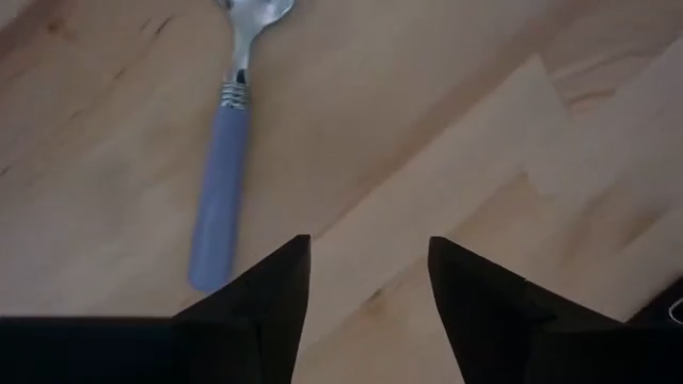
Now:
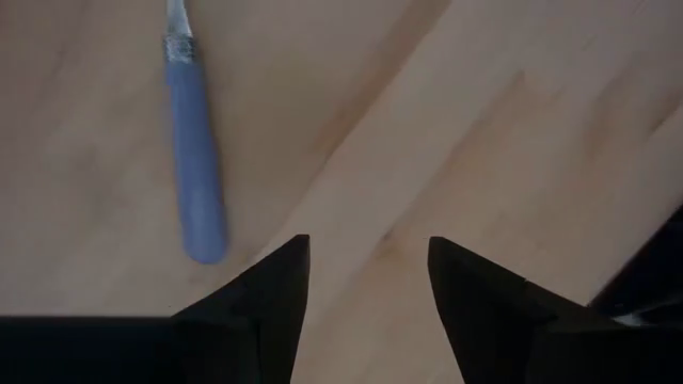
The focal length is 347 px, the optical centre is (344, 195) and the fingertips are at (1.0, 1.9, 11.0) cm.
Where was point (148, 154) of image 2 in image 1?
[176, 179]
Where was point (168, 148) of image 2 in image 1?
[196, 178]
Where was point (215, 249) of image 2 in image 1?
[215, 277]
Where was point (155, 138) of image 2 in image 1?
[187, 167]
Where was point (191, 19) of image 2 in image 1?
[251, 71]
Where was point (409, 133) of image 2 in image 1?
[419, 205]
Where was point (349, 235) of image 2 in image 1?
[345, 286]
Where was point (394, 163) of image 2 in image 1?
[400, 229]
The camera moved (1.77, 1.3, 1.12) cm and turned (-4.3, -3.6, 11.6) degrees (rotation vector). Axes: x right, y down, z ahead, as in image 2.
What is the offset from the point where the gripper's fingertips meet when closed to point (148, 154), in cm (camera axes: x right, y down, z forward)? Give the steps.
Match in image 1: (176, 179)
Lens distortion: small
Without the rotation = (176, 179) rotated by (4.3, 3.6, -11.6) degrees = (199, 185)
Shift in x = 199 - 148 = 51 px
Pixels from centre = 199 - 344 = -145 px
Depth = (focal length × move right - pixels from centre × move ahead) / shift = (347 × 1.77 - (-145) × 1.12) / 51 = (614.19 - (-162.4)) / 51 = 776.59 / 51 = 15.2 cm
Right of the camera = (x - centre x) × depth / focal length = (148 - 344) × 15.2 / 347 = -8.6 cm
Down from the camera = (y - centre y) × depth / focal length = (154 - 195) × 15.2 / 347 = -1.8 cm
From the fingertips = (right, down, depth) - fingertips = (-8.6, -1.8, 15.2) - (1.0, 1.9, 11.0) = (-9.6, -3.7, 4.2) cm
Would closing now pinch that exact spot? no
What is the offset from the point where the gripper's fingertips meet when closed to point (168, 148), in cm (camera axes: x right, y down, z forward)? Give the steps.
Match in image 1: (196, 178)
Lens distortion: small
Without the rotation = (196, 178) rotated by (4.3, 3.6, -11.6) degrees = (218, 180)
Shift in x = 218 - 168 = 50 px
Pixels from centre = 218 - 344 = -126 px
Depth = (focal length × move right - pixels from centre × move ahead) / shift = (347 × 1.77 - (-126) × 1.12) / 50 = (614.19 - (-141.12)) / 50 = 755.31 / 50 = 15.1 cm
Right of the camera = (x - centre x) × depth / focal length = (168 - 344) × 15.1 / 347 = -7.7 cm
Down from the camera = (y - centre y) × depth / focal length = (148 - 195) × 15.1 / 347 = -2.0 cm
From the fingertips = (right, down, depth) - fingertips = (-7.7, -2.0, 15.1) - (1.0, 1.9, 11.0) = (-8.7, -3.9, 4.1) cm
Would closing now pinch that exact spot? no
